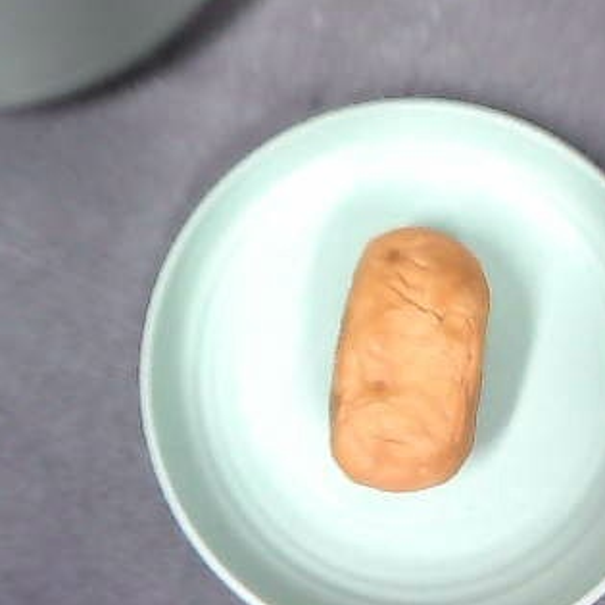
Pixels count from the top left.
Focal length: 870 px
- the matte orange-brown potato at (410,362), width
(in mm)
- 49 mm
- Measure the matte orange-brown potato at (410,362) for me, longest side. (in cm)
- 8.9 cm
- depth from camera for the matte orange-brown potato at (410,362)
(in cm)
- 28.7 cm
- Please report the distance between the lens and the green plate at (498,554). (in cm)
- 30.6 cm
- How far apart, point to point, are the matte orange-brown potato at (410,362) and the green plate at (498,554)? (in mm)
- 80 mm
